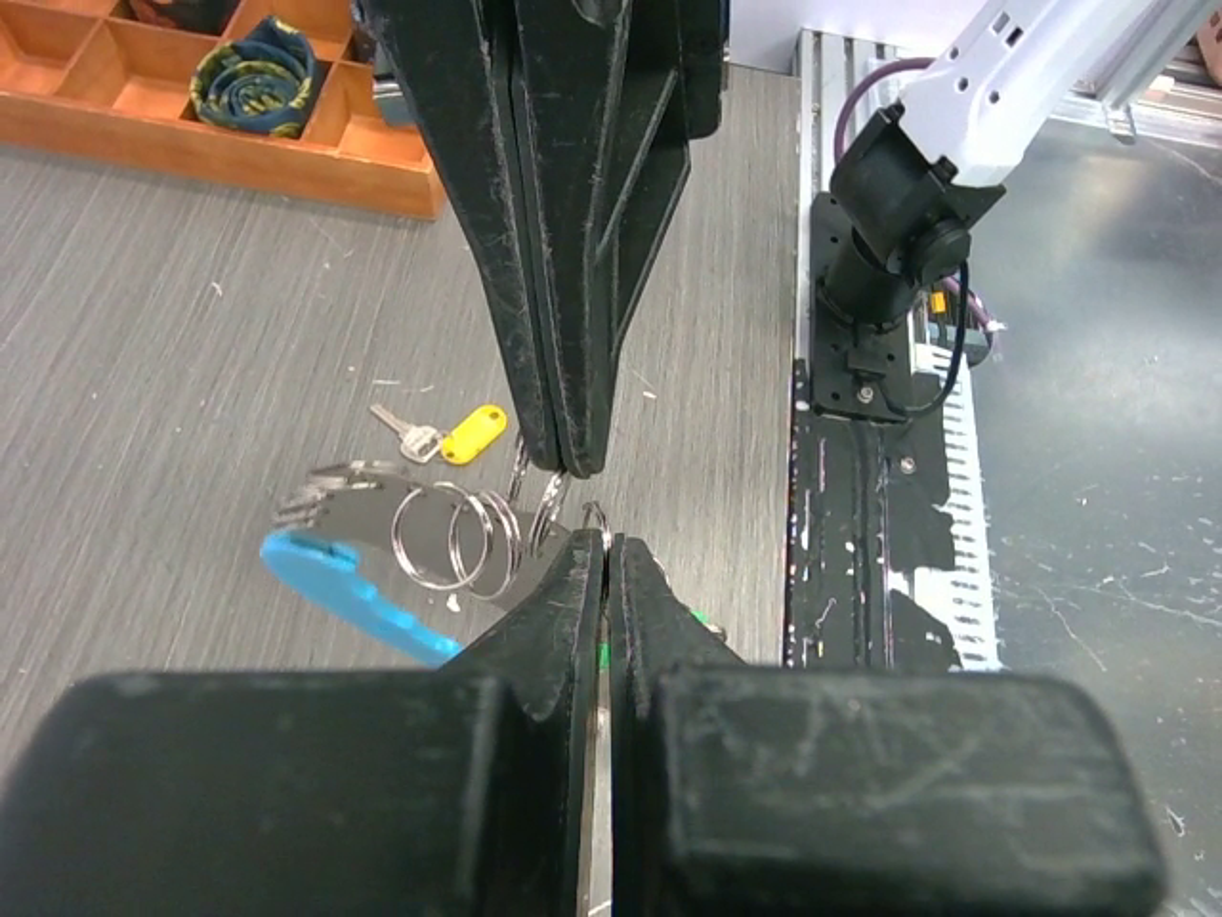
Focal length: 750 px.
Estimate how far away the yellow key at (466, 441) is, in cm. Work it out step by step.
Real size: about 4.9 cm
Edge pixels: (445, 460), (503, 409)
Size in pixels = sqrt((503 - 445)^2 + (460 - 409)^2) = 77 px
Depth = focal length * real size / size in pixels = 750 * 4.9 / 77 = 47.7 cm
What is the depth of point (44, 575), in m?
0.406
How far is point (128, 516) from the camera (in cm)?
42.6
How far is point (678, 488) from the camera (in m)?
0.472
